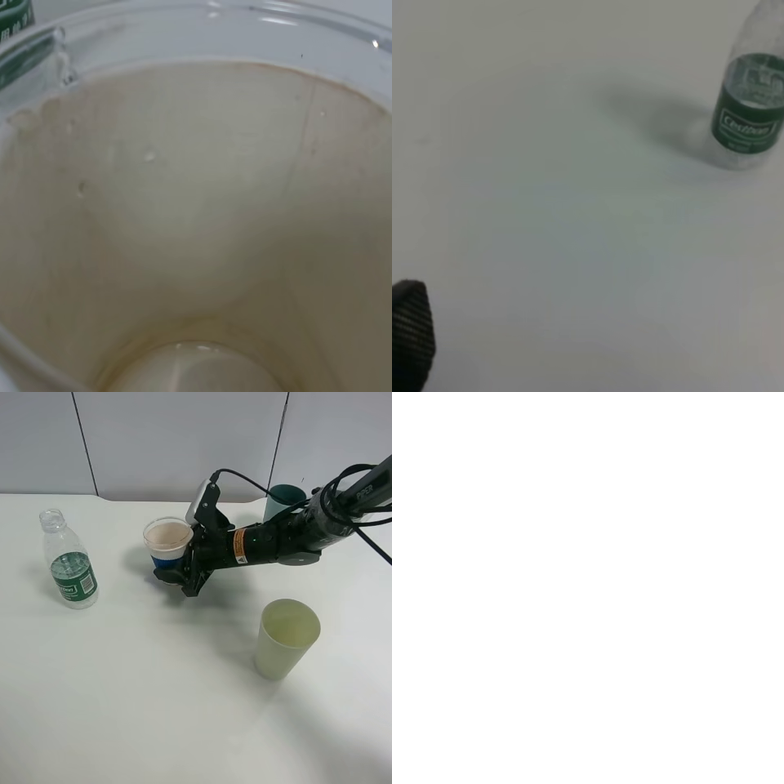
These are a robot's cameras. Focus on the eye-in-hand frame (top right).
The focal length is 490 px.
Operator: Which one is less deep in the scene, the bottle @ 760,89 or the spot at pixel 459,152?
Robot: the bottle @ 760,89
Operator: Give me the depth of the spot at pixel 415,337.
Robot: 11.9 cm
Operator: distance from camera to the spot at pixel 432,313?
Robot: 34.6 cm
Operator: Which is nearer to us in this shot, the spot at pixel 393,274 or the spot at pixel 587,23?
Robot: the spot at pixel 393,274
